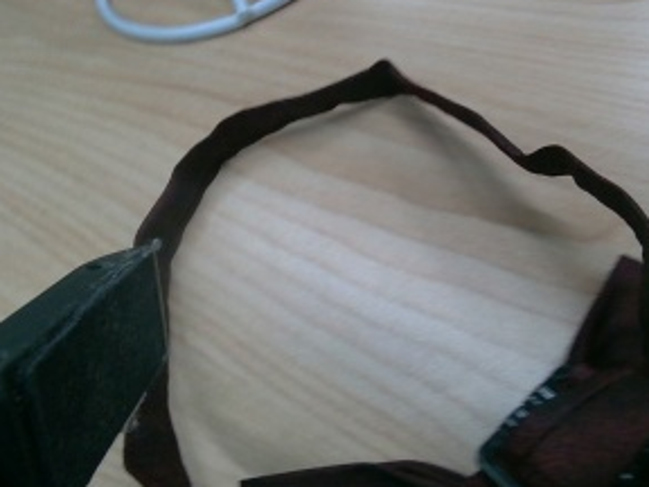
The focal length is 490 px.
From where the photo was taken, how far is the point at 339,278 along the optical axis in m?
0.138

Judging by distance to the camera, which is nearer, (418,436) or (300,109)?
(418,436)

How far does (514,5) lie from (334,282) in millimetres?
124

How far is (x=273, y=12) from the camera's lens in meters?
0.209

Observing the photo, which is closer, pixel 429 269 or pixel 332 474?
pixel 332 474

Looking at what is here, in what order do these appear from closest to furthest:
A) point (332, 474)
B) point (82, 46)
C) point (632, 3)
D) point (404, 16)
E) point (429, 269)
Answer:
point (332, 474) → point (429, 269) → point (632, 3) → point (404, 16) → point (82, 46)

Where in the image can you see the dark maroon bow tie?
(609, 440)

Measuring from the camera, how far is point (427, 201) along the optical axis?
14.2 centimetres

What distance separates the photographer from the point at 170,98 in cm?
19.9

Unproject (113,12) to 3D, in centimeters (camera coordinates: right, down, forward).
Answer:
(-9.9, -10.9, 23.7)

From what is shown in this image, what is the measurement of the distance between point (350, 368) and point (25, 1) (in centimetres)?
27.7

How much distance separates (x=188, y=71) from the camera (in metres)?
0.204

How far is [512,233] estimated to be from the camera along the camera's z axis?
130 mm

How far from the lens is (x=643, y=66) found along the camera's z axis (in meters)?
0.144

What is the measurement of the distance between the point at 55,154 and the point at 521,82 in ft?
0.579

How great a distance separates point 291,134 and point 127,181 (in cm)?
6.2

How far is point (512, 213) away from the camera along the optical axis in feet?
0.435

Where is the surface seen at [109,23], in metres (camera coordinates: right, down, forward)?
(-0.099, -0.102, 0.234)
